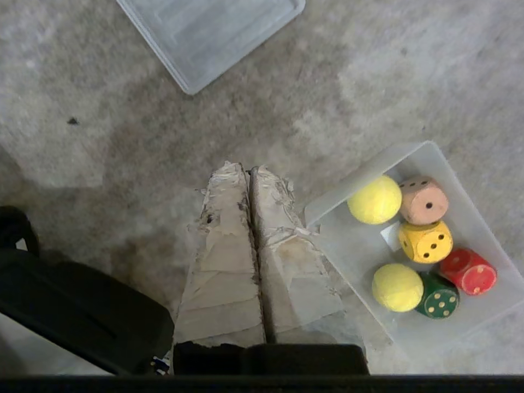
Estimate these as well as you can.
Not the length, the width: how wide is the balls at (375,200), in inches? 2.5
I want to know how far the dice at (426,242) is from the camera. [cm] 44.2
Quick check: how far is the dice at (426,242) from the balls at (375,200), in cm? 9.3
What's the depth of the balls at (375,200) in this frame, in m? 0.424
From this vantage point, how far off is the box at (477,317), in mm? 460
